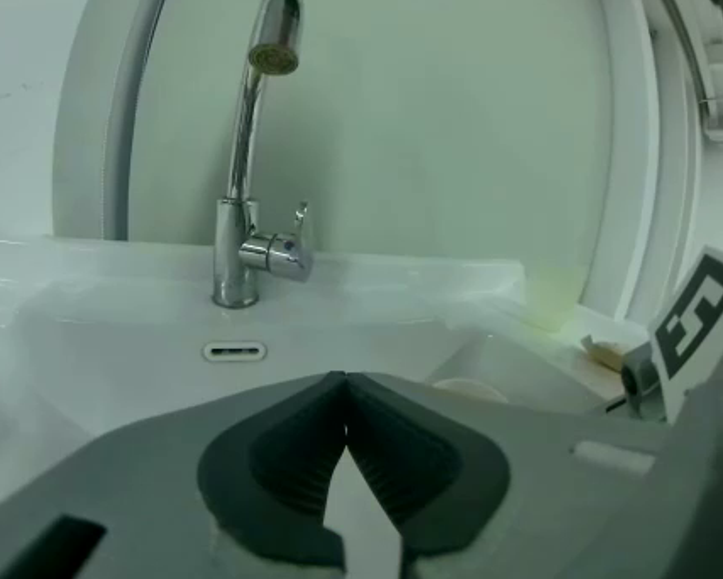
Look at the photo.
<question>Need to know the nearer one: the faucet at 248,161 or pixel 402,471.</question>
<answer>pixel 402,471</answer>
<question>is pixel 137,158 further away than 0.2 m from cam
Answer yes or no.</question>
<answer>Yes.</answer>
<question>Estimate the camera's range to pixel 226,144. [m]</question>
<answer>0.335</answer>
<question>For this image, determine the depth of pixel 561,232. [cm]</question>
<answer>73.5</answer>
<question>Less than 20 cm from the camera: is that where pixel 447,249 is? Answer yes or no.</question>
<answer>No.</answer>
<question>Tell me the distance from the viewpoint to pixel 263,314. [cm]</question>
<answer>24.5</answer>
